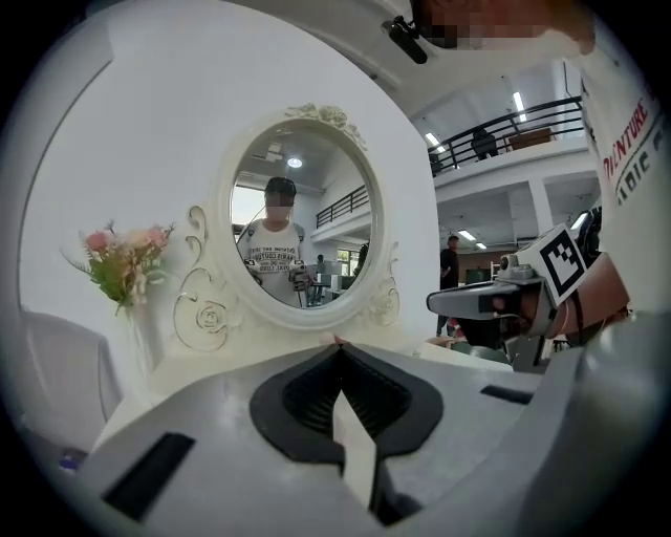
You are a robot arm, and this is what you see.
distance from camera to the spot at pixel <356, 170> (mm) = 547
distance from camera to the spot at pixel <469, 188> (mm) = 2208
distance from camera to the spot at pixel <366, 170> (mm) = 532
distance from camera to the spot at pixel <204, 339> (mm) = 258
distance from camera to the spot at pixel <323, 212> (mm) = 471
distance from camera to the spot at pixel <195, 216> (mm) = 253
